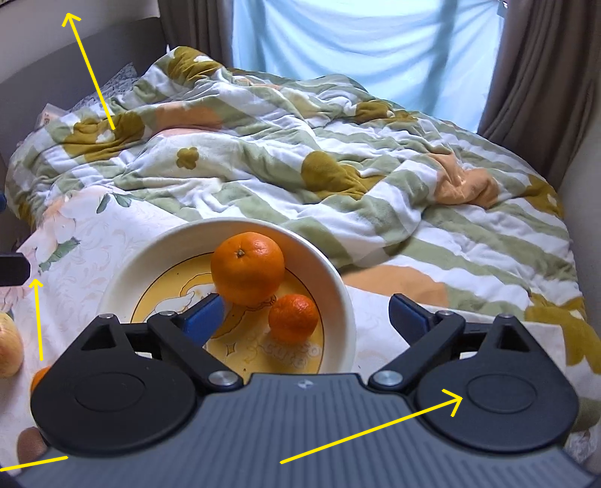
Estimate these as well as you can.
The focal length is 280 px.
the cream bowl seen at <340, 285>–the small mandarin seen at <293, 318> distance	41 mm
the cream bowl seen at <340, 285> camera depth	198 mm
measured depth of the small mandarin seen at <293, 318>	183 mm
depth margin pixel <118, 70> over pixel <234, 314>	771 mm
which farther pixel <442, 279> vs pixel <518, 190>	Pixel <518, 190>
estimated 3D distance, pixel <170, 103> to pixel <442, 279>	878 mm
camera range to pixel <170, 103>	751 mm
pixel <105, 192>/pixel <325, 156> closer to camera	Pixel <105, 192>
